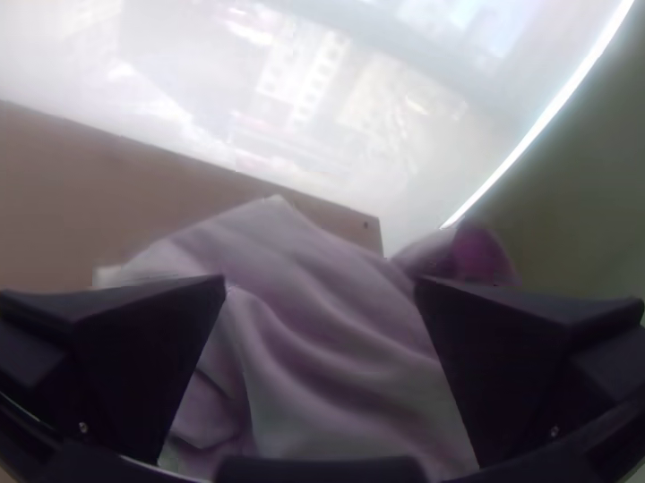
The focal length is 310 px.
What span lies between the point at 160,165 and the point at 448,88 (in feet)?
1.431

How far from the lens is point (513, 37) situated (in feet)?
1.092

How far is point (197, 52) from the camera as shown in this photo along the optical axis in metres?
0.398

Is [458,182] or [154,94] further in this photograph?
[458,182]

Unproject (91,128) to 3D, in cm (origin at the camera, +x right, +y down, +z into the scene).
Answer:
(-26.4, -11.9, 25.9)

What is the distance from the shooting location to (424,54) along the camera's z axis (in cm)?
38.6

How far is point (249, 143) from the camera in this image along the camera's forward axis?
539mm

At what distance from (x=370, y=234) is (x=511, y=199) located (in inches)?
14.49

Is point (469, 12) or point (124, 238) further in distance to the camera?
point (469, 12)

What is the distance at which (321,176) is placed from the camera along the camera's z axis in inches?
23.34

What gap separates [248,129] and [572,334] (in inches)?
21.68

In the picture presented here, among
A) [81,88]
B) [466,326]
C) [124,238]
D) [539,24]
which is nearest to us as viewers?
[466,326]

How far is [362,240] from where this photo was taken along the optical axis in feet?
1.123

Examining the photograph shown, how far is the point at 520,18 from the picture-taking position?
305mm

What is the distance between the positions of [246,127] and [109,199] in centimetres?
33.2

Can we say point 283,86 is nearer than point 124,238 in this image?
No

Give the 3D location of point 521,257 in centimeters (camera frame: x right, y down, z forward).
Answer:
(36.9, 4.0, 48.7)

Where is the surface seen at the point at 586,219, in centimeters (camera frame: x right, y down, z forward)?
(42.8, -1.9, 36.2)

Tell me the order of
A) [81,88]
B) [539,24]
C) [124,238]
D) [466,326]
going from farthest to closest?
[81,88]
[539,24]
[124,238]
[466,326]

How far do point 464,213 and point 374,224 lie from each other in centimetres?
38.3

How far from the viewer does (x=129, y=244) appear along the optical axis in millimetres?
223

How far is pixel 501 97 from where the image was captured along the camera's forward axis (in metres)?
0.422

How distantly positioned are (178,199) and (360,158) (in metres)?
0.370
